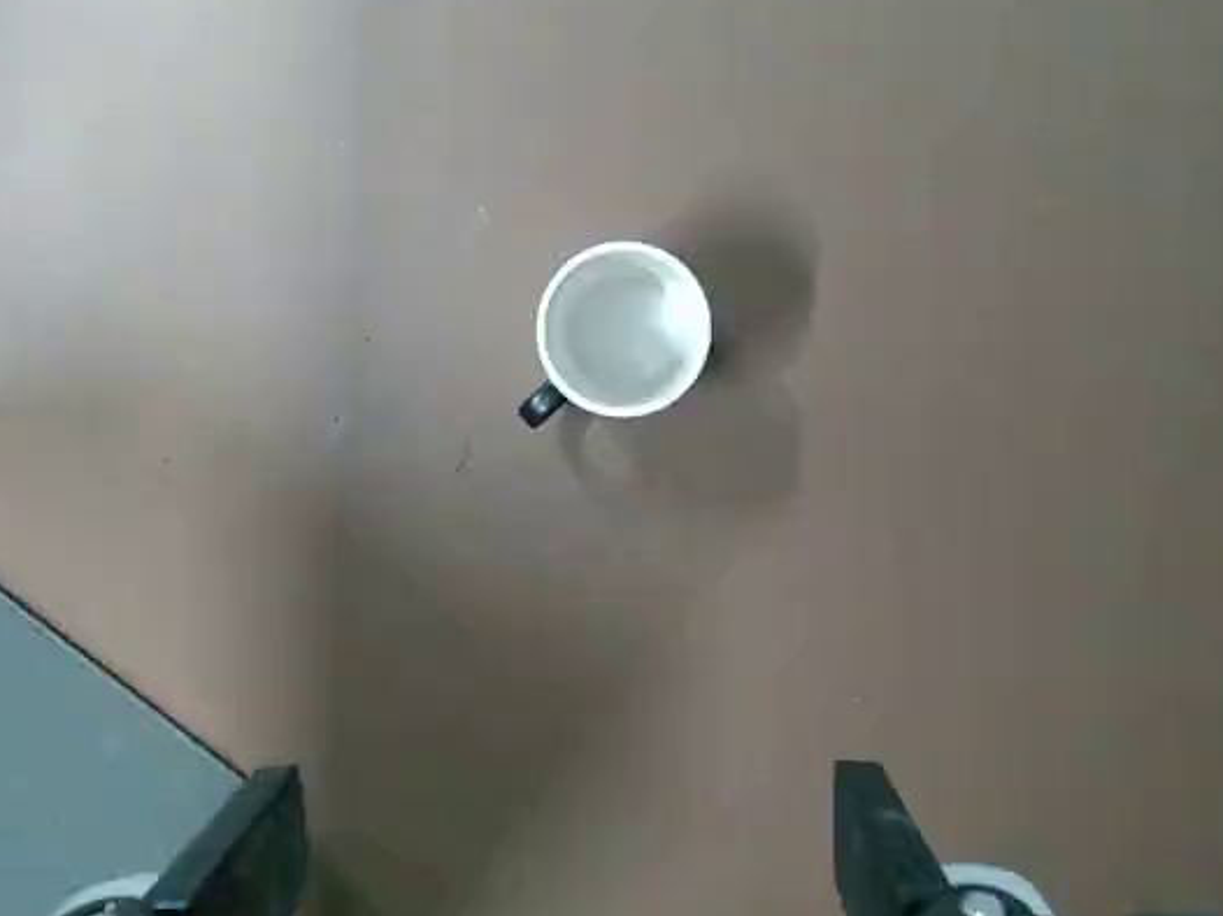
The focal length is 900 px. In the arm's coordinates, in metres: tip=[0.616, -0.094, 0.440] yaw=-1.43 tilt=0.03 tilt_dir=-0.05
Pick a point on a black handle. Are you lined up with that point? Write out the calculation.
Black handle: pixel (547, 401)
Going straight down, the gripper lands at: (611, 485)
Gap right in the image ≈ -0.035 m
Gap up in the image ≈ 0.057 m
Image right, in the arm's axes = (cos(yaw), sin(yaw)) = (cos(-1.43), sin(-1.43)) = (0.140, -0.990)
Image up, in the arm's axes = (-sin(yaw), cos(yaw)) = (0.990, 0.140)
Move = gap right × image right + gap up × image up = -0.035 × (0.140, -0.990) + 0.057 × (0.990, 0.140) = (0.052, 0.043) m
New position = tip + move = (0.616, -0.094) + (0.052, 0.043) = (0.668, -0.051) m
Length of the move = √(0.052² + 0.043²) = 0.067 m
Lined up (within 0.02 m)? 0.067 ≥ 0.02, so no
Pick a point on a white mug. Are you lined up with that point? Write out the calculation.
White mug: pixel (626, 312)
Going straight down, the gripper lands at: (611, 485)
Gap right in the image ≈ 0.011 m
Gap up in the image ≈ 0.111 m
Image right, in the arm's axes = (cos(yaw), sin(yaw)) = (cos(-1.43), sin(-1.43)) = (0.140, -0.990)
Image up, in the arm's axes = (-sin(yaw), cos(yaw)) = (0.990, 0.140)
Move = gap right × image right + gap up × image up = 0.011 × (0.140, -0.990) + 0.111 × (0.990, 0.140) = (0.111, 0.005) m
New position = tip + move = (0.616, -0.094) + (0.111, 0.005) = (0.727, -0.089) m
Length of the move = √(0.111² + 0.005²) = 0.111 m
Lined up (within 0.02 m)? 0.111 ≥ 0.02, so no
